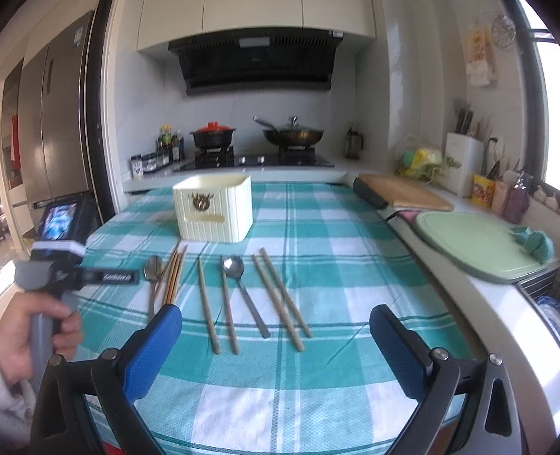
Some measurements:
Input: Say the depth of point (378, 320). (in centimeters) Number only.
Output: 9.8
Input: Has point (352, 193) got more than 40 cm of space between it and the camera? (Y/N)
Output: Y
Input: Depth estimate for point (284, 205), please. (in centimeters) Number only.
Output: 70.5
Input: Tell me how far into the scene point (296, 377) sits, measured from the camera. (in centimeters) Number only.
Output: 21.2
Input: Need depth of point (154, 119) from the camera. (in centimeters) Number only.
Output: 114.9
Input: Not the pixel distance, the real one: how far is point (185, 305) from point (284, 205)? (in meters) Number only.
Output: 0.464
